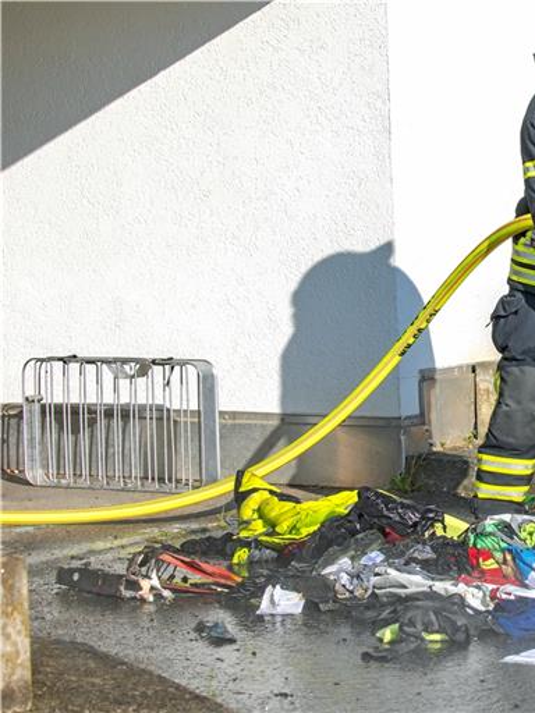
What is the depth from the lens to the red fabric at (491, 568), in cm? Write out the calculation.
Opposite edges: (469, 547), (520, 583)
Real size parallel to the image plane ≈ 22.7 cm
Size in the image = sqrt((520 - 469)^2 + (583 - 547)^2) = 62 px
Focal length ≈ 2760 px
Distance = focal length * real size / size in the image = 2760 * 22.7 / 62 = 1010.5 cm
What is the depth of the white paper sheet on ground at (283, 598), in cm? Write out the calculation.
Opposite edges: (260, 600), (305, 600)
Real size parallel to the image plane ≈ 16.4 cm
Size in the image = 305 - 260 = 45 px
Distance = focal length * real size / size in the image = 2760 * 16.4 / 45 = 1005.9 cm
